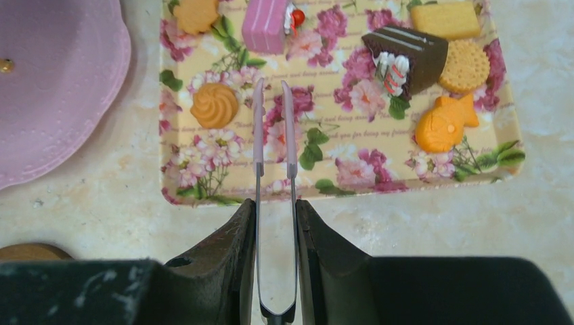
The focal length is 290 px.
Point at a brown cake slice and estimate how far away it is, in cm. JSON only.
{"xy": [409, 54], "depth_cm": 21.5}
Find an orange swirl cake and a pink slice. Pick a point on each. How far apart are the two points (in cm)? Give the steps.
Orange swirl cake: pixel (214, 105), depth ≈ 24.9 cm
Pink slice: pixel (265, 24), depth ≈ 24.5 cm
Offset across the image ≈ 8.1 cm
Depth offset = 24.9 − 24.5 = 0.4 cm
Total distance = √(offset across the image² + depth offset²) = √(8.1² + 0.4²) = 8.1 cm
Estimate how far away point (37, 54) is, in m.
0.283
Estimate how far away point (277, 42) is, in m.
0.253
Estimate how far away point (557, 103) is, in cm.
25.3
